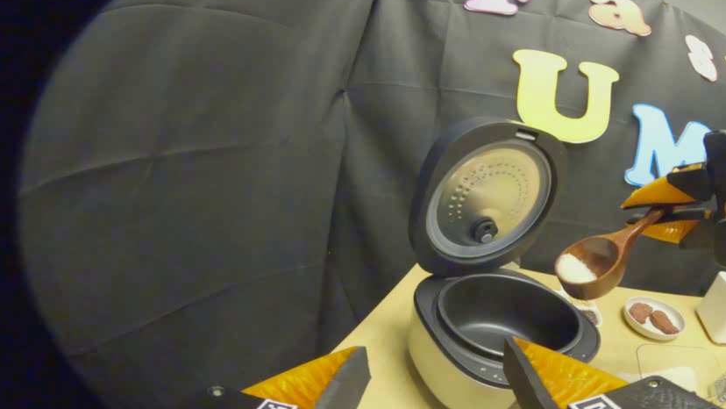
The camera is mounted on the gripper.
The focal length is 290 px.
Tell me the distance from the viewpoint to the spot at pixel <448, 220>. Round it.
The distance from the camera to the spot at pixel <448, 220> is 39 cm.
please estimate depth for the spot at pixel <361, 356>
Round it.
Looking through the camera, the spot at pixel <361, 356> is about 14 cm away.
farther from camera: the spot at pixel <544, 397> or the spot at pixel <364, 216>?
Of the spot at pixel <544, 397> and the spot at pixel <364, 216>, the one with the larger depth is the spot at pixel <364, 216>.
From this vantage point, how far off is the spot at pixel <629, 42>? Round it.
Seen from the camera, the spot at pixel <629, 42> lies at a depth of 45 cm.
